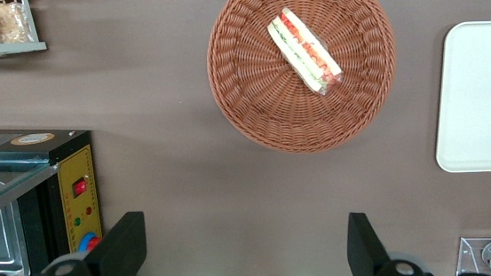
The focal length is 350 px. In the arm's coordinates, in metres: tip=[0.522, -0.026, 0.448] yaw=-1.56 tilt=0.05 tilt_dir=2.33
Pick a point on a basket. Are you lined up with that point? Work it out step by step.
Basket: pixel (259, 93)
Where the gripper would land: (275, 87)
Gap right in the picture ≈ -0.027 m
Gap up in the picture ≈ -0.010 m
Picture right, in the arm's axes = (cos(yaw), sin(yaw)) = (cos(-1.56), sin(-1.56)) = (0.011, -1.000)
Picture up, in the arm's axes = (-sin(yaw), cos(yaw)) = (1.000, 0.011)
Move = gap right × picture right + gap up × picture up = -0.027 × (0.011, -1.000) + (-0.010) × (1.000, 0.011) = (-0.010, 0.027) m
New position = tip + move = (0.522, -0.026) + (-0.010, 0.027) = (0.512, 0.001) m
Distance to move = √((-0.010)² + 0.027²) = 0.029 m
Lined up (within 0.02 m)? 0.029 ≥ 0.02, so no
